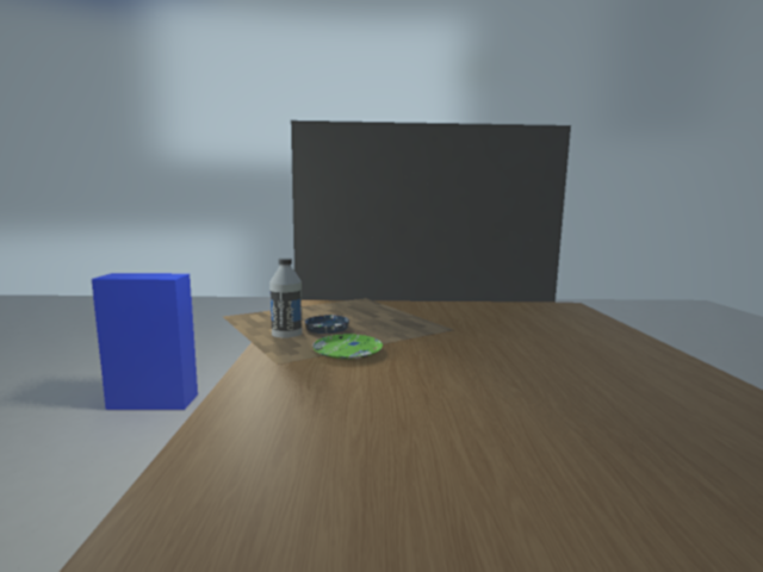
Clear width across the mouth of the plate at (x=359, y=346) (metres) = 0.141
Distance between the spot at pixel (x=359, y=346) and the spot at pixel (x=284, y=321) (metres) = 0.184
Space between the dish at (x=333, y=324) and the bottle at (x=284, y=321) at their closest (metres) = 0.011
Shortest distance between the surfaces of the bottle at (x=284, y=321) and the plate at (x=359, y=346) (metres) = 0.081
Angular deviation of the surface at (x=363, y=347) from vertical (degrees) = 87
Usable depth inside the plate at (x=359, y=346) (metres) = 0.009
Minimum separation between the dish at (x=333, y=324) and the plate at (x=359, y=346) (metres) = 0.051
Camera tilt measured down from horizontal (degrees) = 11
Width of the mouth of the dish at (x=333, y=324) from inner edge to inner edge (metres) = 0.104
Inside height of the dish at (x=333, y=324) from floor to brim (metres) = 0.016
